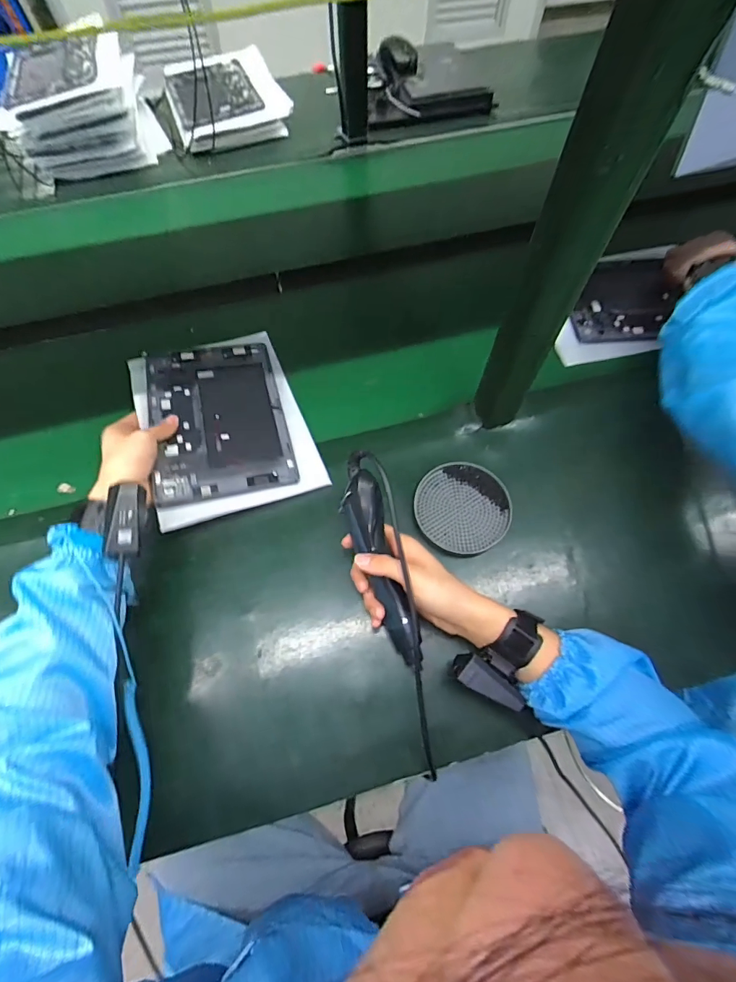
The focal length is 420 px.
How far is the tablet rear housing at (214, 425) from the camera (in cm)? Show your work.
Endpoints: (199, 347), (228, 497)
Physical size ≈ 20.3 cm
Size in the image = sqrt((228 - 199)^2 + (497 - 347)^2) = 153 px
Depth = focal length * physical size / size in the image = 420 * 20.3 / 153 = 55.7 cm
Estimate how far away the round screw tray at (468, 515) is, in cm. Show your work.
Endpoints: (413, 510), (512, 510)
Physical size ≈ 12.1 cm
Size in the image = 512 - 413 = 99 px
Depth = focal length * physical size / size in the image = 420 * 12.1 / 99 = 51.3 cm
